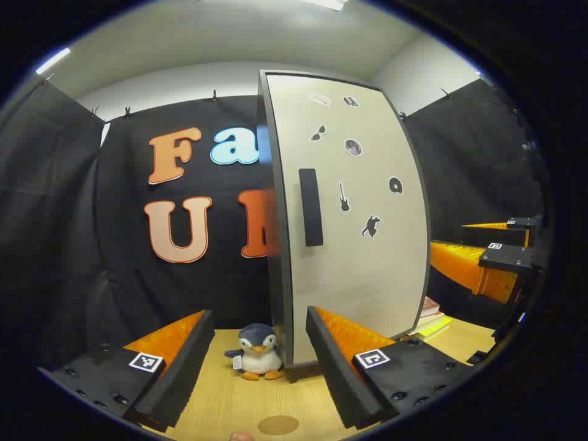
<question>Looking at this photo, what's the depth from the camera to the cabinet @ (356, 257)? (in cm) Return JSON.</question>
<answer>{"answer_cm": 39.6}</answer>
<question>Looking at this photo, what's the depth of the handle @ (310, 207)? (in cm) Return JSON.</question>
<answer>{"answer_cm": 35.4}</answer>
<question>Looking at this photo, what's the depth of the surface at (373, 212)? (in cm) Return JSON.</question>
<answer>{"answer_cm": 41.0}</answer>
